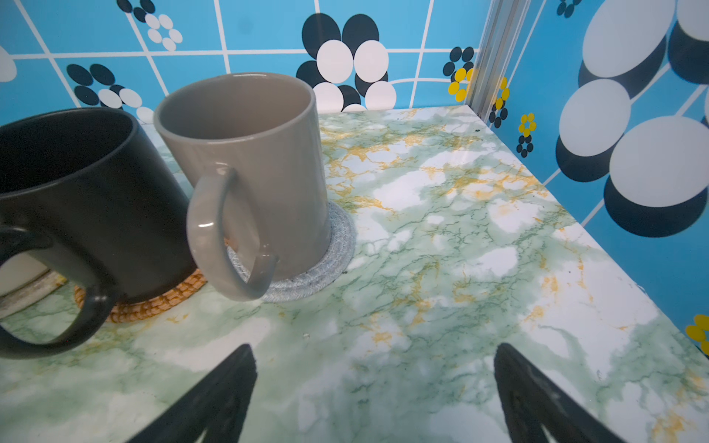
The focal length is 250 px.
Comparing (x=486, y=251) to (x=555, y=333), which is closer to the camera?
(x=555, y=333)

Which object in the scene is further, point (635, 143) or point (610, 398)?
point (635, 143)

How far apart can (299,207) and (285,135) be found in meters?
0.047

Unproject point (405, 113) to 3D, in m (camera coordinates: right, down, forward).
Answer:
(0.050, -0.151, 0.393)

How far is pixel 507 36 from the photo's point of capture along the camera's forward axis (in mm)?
373

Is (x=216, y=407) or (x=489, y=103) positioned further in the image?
(x=489, y=103)

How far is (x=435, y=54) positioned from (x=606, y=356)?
41.2 centimetres

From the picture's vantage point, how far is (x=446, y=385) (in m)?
0.155

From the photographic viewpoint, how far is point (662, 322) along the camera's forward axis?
18.7 centimetres

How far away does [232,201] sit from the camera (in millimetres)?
129

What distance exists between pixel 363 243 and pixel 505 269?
123mm

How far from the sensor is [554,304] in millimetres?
193

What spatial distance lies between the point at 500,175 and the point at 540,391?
0.268 meters

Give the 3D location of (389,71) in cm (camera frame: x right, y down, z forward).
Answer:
(2.4, -21.9, 40.4)

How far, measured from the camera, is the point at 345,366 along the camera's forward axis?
160 mm

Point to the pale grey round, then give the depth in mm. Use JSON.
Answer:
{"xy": [318, 268], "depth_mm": 198}

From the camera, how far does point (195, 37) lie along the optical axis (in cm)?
33.0

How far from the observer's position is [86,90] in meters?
0.343
